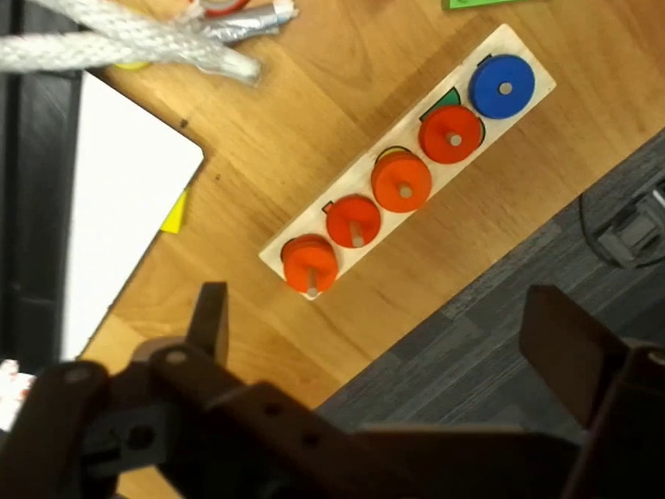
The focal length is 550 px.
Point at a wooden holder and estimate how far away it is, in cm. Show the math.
Location: (347, 183)
Edges: (286, 282), (532, 53)
Size in the image = sqrt((532 - 286)**2 + (282 - 53)**2) = 336 px
Real size ~ 21.5 cm
Distance = focal length * real size / size in the image = 550 * 21.5 / 336 = 35.2 cm
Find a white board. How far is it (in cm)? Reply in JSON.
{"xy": [131, 152], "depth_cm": 35.3}
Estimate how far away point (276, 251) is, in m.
0.395
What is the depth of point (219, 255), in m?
0.408
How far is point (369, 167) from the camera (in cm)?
36.8
